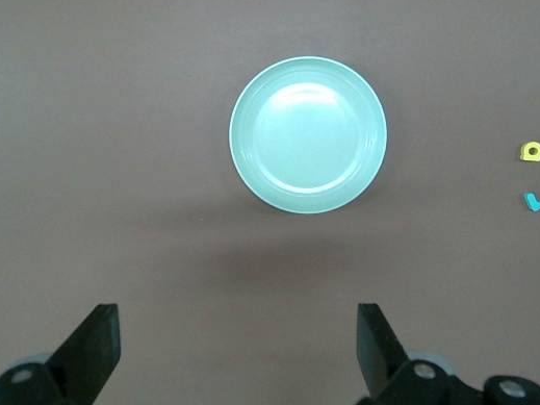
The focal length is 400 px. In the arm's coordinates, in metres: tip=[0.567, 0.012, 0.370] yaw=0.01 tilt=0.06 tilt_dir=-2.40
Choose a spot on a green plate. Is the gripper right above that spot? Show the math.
Green plate: at (309, 136)
Spot straight below the gripper: (270, 170)
Offset right in the picture ≈ 0.051 m
Offset up in the picture ≈ 0.042 m
Picture right, in the arm's axes = (cos(yaw), sin(yaw)) = (cos(0.01), sin(0.01)) = (1.000, 0.010)
Picture up, in the arm's axes = (-sin(yaw), cos(yaw)) = (-0.010, 1.000)
Move = offset right * picture right + offset up * picture up = 0.051 * (1.000, 0.010) + 0.042 * (-0.010, 1.000) = (0.051, 0.043) m
Goal = tip + move = (0.567, 0.012) + (0.051, 0.043) = (0.618, 0.055) m
Distance to move = sqrt(0.051^2 + 0.043^2) = 0.067 m
Lined up (within 0.02 m)? 0.067 >= 0.02, so no
